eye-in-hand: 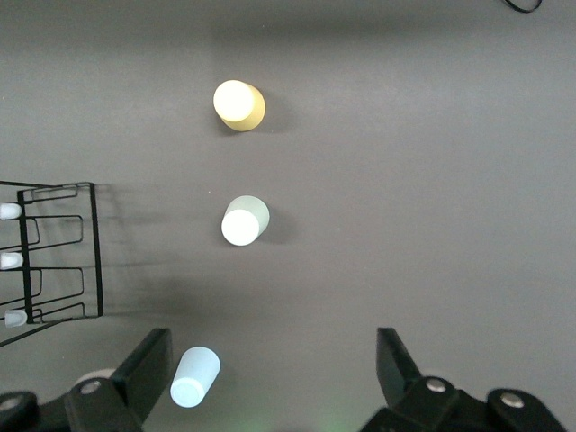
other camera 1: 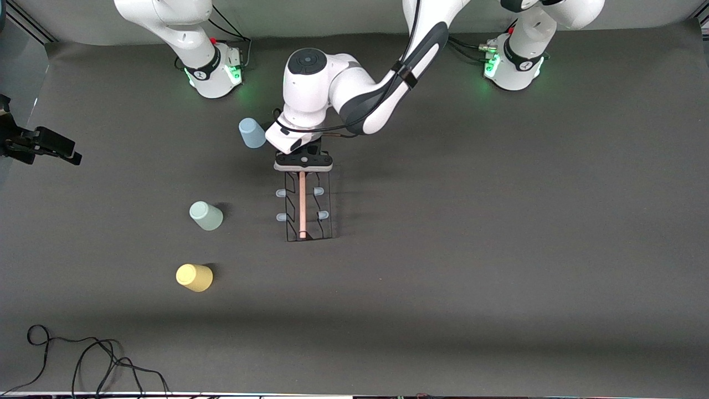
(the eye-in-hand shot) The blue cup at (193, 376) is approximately 2.6 inches in width.
